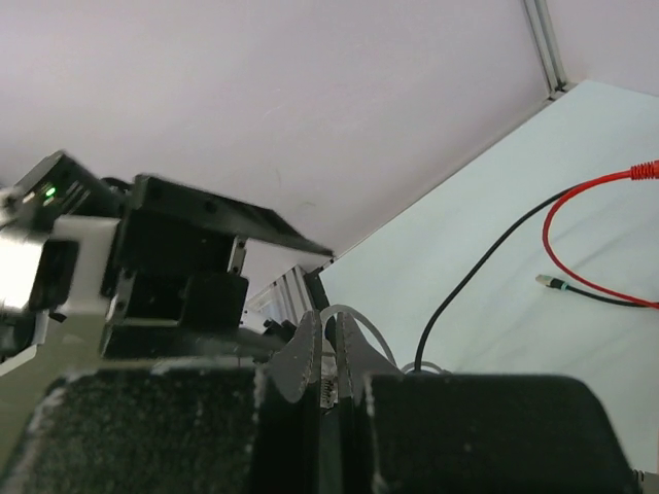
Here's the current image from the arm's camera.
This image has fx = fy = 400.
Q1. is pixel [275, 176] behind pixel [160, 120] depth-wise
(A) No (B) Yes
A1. (B)

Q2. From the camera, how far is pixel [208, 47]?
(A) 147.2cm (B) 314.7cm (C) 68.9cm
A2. (C)

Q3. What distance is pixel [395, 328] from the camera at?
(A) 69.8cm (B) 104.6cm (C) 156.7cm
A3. (A)

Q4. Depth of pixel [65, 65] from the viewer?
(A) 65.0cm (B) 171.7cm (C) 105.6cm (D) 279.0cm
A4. (A)

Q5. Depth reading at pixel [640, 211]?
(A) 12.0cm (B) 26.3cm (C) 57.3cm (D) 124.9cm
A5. (C)

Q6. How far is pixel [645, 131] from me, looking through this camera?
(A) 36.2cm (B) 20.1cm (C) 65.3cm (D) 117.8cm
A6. (C)

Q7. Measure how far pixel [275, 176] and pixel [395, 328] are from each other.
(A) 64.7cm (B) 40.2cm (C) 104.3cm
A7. (B)

